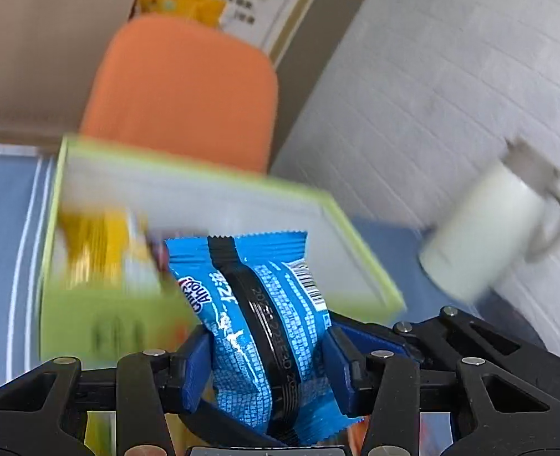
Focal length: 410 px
- Looking at this photo, what's the depth of the yellow packet at (97, 246)?
- Around 30.6 centimetres.
- Tell me the distance between the white mug at (491, 229) and the yellow packet at (97, 246).
- Around 52.4 centimetres.
- Which is at a greater distance from the camera, the blue snack packet at (258, 318) or the brown paper bag at (31, 18)?
- The brown paper bag.
